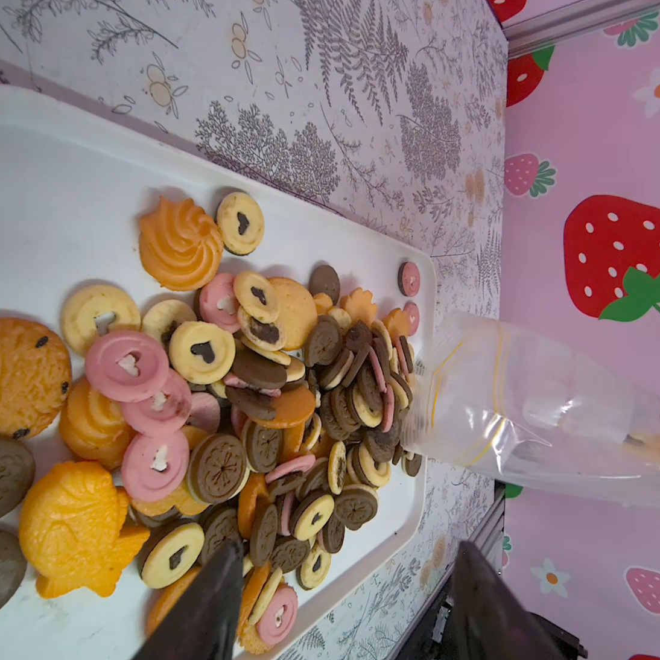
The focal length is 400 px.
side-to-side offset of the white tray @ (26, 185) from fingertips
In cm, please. left: 12.1
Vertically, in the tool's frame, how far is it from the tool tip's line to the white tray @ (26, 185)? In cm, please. up: 6.4
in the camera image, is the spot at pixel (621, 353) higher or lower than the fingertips Higher
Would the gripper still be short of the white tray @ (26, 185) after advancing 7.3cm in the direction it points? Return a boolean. True
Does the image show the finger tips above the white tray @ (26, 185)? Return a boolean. False
